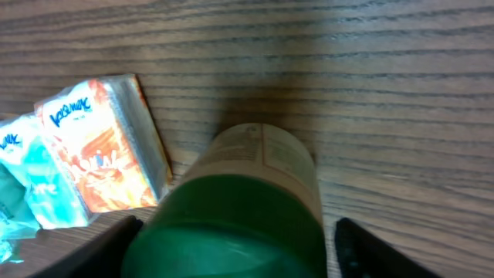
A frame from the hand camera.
<question>Suppose the teal foil packet at column 55, row 203 gets towed away from the green bottle at column 234, row 228. Which side of the teal foil packet at column 55, row 203 is at the back, left or right?
A: right B: left</question>
<answer>A</answer>
<question>If this photo were converted to a disparity image with closer points shown lighter, which would be darker, the teal foil packet at column 55, row 203 or the green bottle at column 234, row 228?
A: the green bottle B: the teal foil packet</question>
<answer>B</answer>
<question>Pulled directly away from the camera, would the teal foil packet at column 55, row 203 lead the way ahead of the green bottle at column 234, row 228?
A: yes B: no</question>
<answer>A</answer>
<question>If this photo were flipped horizontally, left to right, would the pocket tissue pack at column 102, row 138 be on the right or left side of the green bottle at column 234, row 228?
A: left B: right</question>
<answer>B</answer>
<question>Cropping away the lower part of the picture bit by bit, which of the pocket tissue pack at column 102, row 138 or the teal foil packet at column 55, row 203 is the last to remain?
A: the teal foil packet B: the pocket tissue pack</question>
<answer>B</answer>
<question>In top-left-origin pixel coordinates, would checking whether the y of the pocket tissue pack at column 102, row 138 is below the y of the teal foil packet at column 55, row 203 numerically return true?
A: yes B: no</question>
<answer>A</answer>
